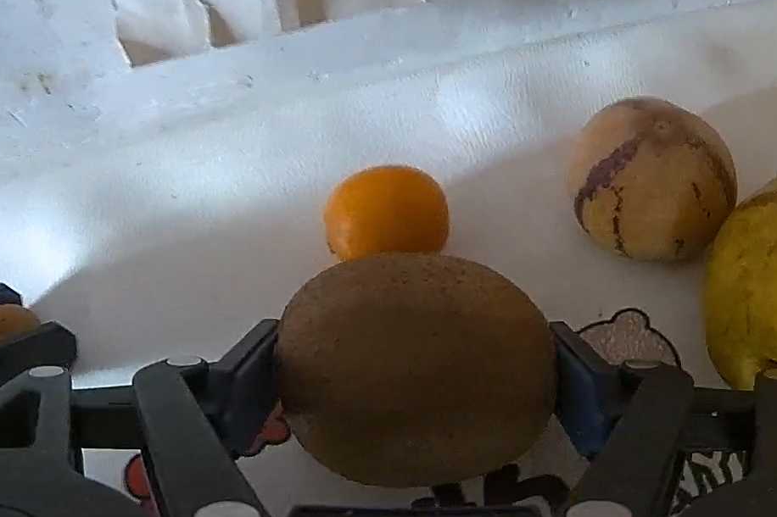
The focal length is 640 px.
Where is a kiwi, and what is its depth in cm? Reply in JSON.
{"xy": [414, 366], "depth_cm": 11.1}
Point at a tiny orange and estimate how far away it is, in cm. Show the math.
Location: (386, 208)
Edge pixels: (323, 216), (447, 205)
Size in pixels = √((447 - 323)² + (216 - 205)²) = 124 px
Actual size ≈ 3.5 cm
Depth = focal length · actual size / size in pixels = 640 · 3.5 / 124 = 18.1 cm
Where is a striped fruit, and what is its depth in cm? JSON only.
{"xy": [650, 170], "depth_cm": 15.9}
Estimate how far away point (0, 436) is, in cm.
7.0
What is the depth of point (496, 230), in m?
0.20
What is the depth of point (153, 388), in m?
0.09
